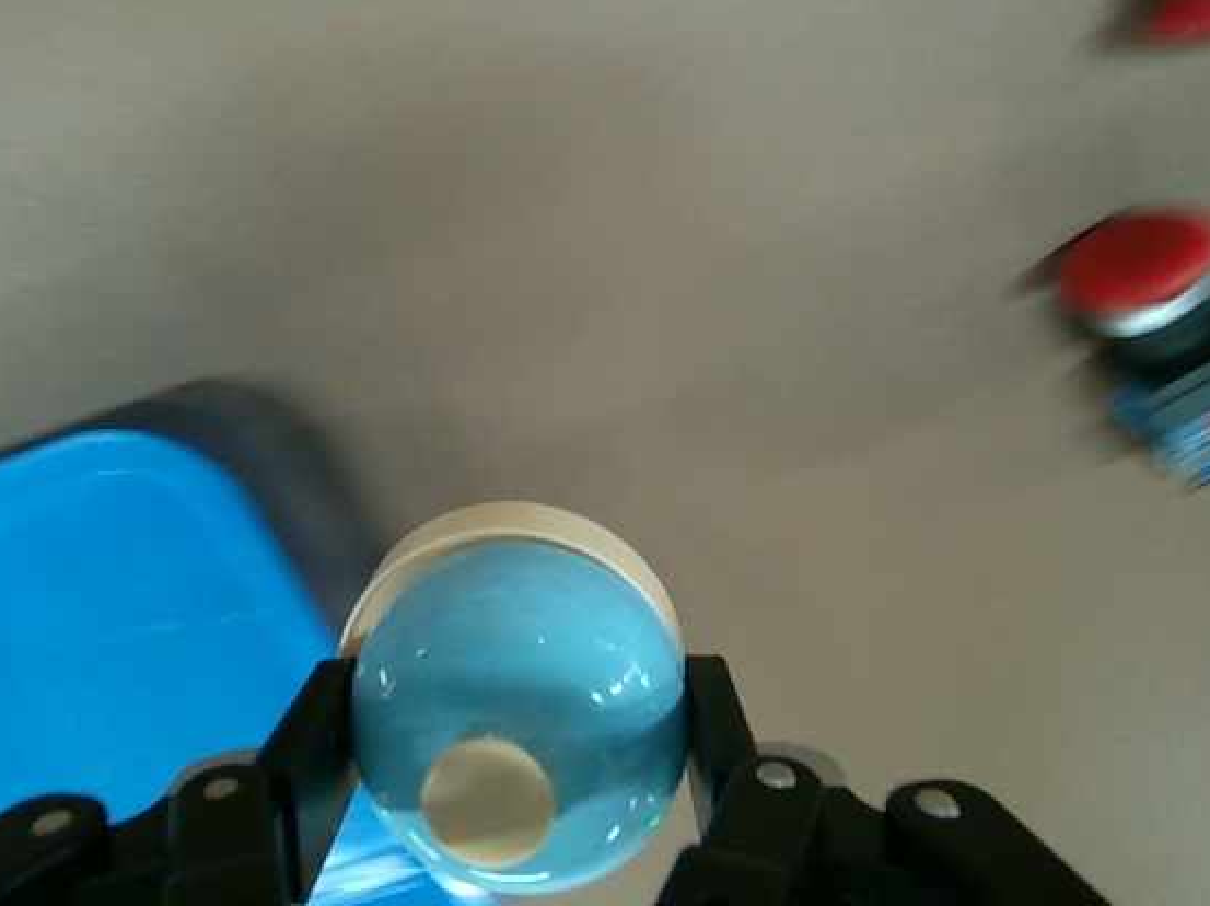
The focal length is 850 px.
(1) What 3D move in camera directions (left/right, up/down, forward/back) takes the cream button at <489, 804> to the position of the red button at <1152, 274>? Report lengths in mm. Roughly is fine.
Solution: right: 167 mm, then up: 90 mm, then forward: 102 mm
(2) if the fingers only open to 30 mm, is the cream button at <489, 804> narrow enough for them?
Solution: yes
